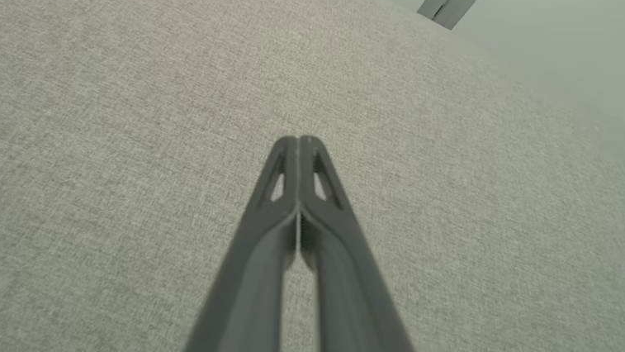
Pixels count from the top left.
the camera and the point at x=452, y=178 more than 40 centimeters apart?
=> No
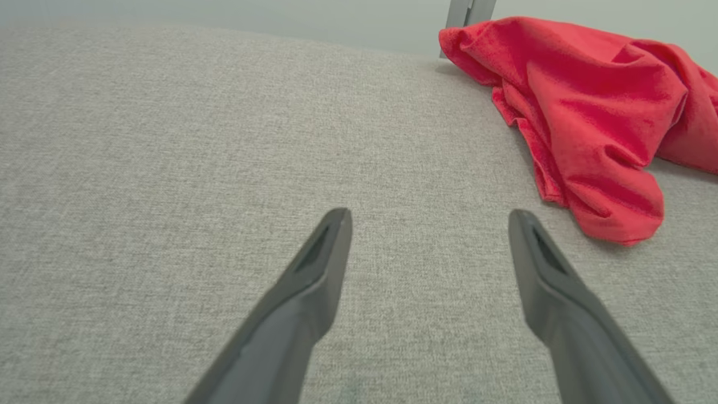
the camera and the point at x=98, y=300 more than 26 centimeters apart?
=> No
